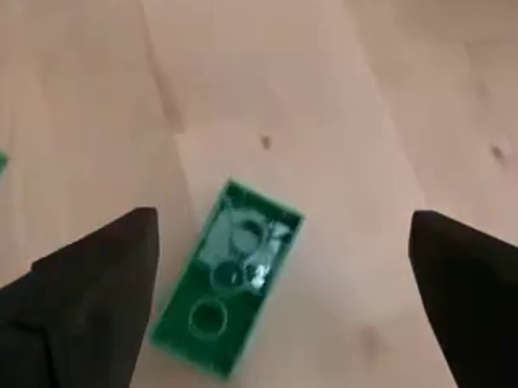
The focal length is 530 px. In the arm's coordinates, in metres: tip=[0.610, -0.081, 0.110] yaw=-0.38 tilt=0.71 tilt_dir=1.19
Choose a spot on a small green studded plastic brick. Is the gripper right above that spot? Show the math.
Small green studded plastic brick: pixel (227, 275)
Where the gripper would land: (271, 269)
Offset right in the image ≈ -0.016 m
Offset up in the image ≈ -0.002 m
Image right, in the arm's axes = (cos(yaw), sin(yaw)) = (cos(-0.38), sin(-0.38)) = (0.929, -0.371)
Image up, in the arm's axes = (-sin(yaw), cos(yaw)) = (0.371, 0.929)
Move = offset right * image right + offset up * image up = -0.016 * (0.929, -0.371) + (-0.002) * (0.371, 0.929) = (-0.016, 0.004) m
New position = tip + move = (0.610, -0.081) + (-0.016, 0.004) = (0.594, -0.077) m
Length of the move = sqrt((-0.016)^2 + 0.004^2) = 0.016 m
Lined up (within 0.02 m)? 0.016 < 0.02, so yes
